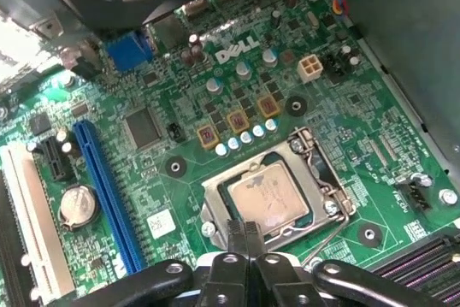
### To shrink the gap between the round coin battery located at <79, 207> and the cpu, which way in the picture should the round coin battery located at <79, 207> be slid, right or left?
right

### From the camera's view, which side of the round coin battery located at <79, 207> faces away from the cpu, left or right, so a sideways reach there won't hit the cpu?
left

